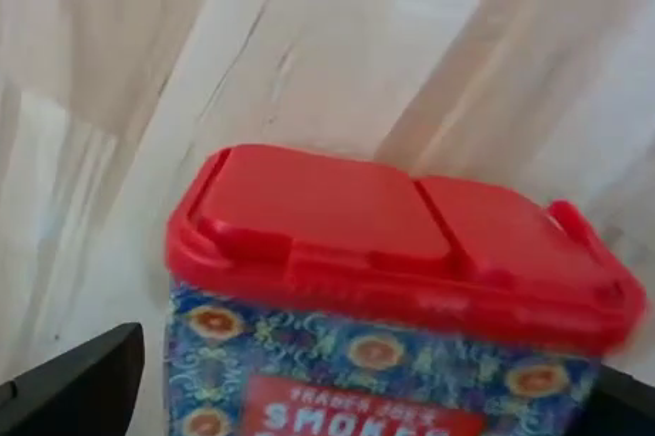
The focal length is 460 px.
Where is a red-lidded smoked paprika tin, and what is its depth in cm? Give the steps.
Position in the image: (395, 334)
Endpoints: (166, 328), (635, 328)
Size in the image = 635 - 166 = 469 px
Physical size ~ 6.3 cm
Depth = focal length * physical size / size in the image = 460 * 6.3 / 469 = 6.2 cm
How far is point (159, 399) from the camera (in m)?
0.14
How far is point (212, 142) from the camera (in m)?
0.10
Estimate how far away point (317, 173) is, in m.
0.09
